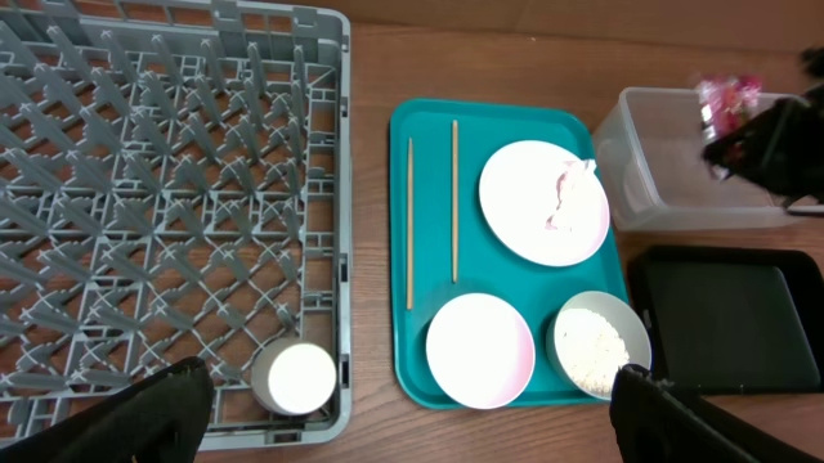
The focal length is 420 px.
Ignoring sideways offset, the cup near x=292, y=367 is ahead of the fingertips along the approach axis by 7.6in.
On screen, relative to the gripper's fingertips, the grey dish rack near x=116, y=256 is higher.
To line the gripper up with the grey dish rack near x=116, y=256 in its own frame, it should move 11.7in left and 5.2in down.
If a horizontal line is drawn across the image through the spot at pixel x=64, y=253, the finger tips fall below it.
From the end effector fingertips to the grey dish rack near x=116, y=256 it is 17.1in.
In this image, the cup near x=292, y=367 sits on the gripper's left.
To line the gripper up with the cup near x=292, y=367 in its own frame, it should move 3.9in left and 7.2in down.
